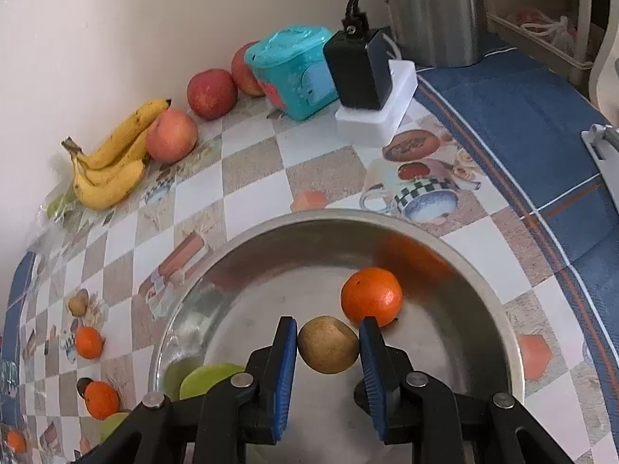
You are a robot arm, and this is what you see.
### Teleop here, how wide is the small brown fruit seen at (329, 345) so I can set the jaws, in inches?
Around 0.9 in, I'd say.

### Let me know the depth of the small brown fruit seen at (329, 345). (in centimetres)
Estimated at 11.0 cm.

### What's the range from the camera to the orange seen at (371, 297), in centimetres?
Close to 15.5 cm.

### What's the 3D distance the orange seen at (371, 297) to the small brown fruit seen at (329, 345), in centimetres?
They're about 5.2 cm apart.

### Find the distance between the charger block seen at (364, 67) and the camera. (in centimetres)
Depth: 18.6 cm.

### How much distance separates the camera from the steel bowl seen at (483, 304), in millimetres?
Looks like 133 mm.

